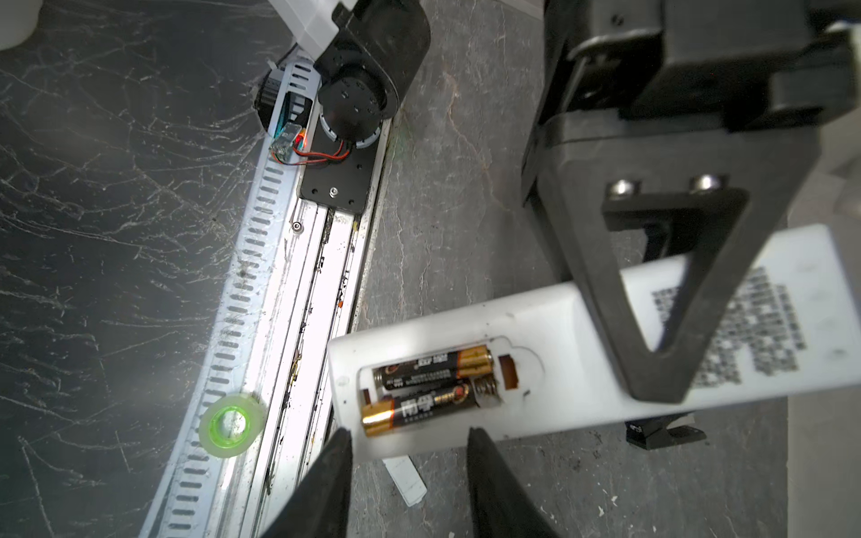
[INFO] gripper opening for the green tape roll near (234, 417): 0.050 m
